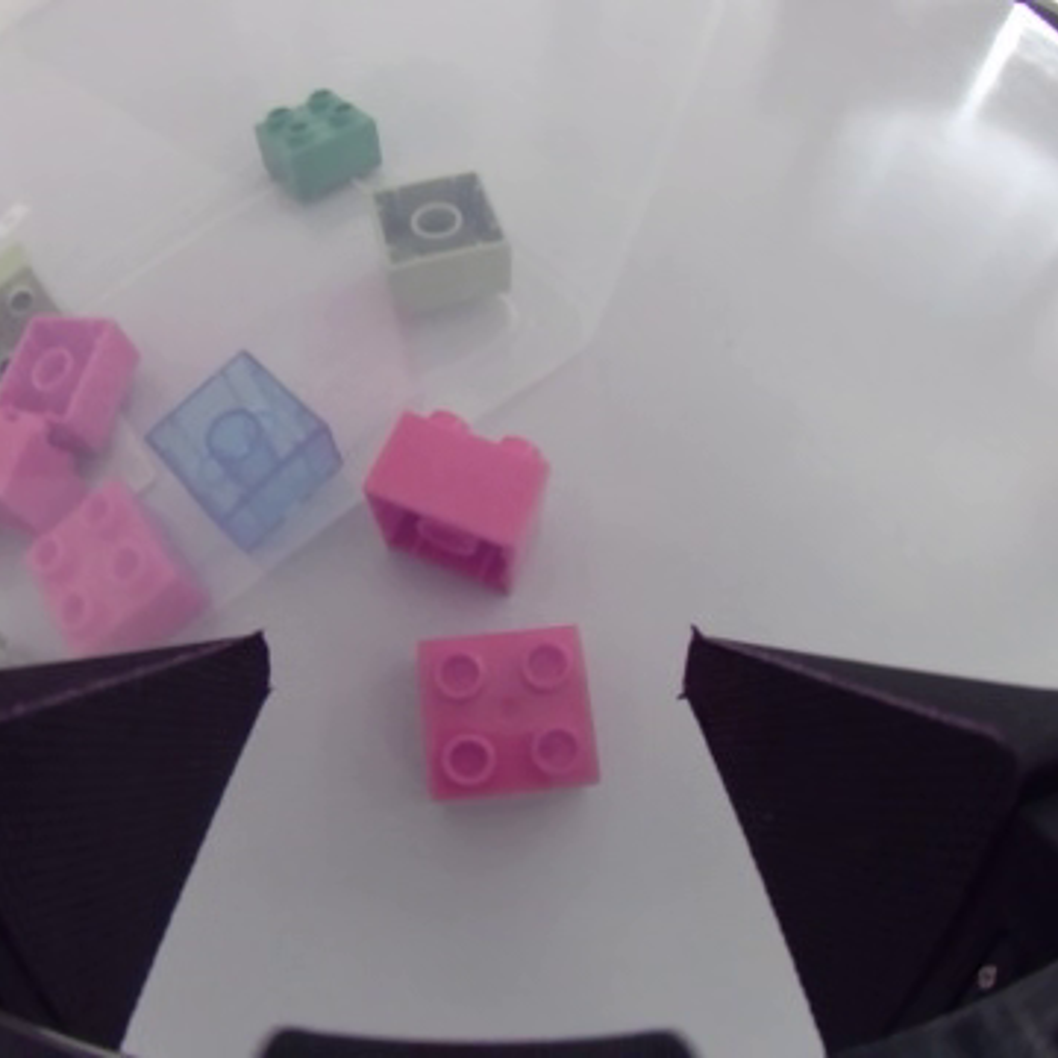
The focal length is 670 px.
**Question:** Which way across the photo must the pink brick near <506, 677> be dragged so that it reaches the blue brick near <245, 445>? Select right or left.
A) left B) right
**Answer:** A

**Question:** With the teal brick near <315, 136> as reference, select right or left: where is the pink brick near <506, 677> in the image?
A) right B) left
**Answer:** A

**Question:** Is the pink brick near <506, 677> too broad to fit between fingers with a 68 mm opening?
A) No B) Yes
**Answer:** A

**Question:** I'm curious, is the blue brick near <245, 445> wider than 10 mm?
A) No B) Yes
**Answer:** B

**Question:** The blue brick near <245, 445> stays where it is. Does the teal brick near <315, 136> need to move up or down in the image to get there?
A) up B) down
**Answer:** B

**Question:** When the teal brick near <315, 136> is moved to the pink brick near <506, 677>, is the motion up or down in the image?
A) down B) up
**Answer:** A

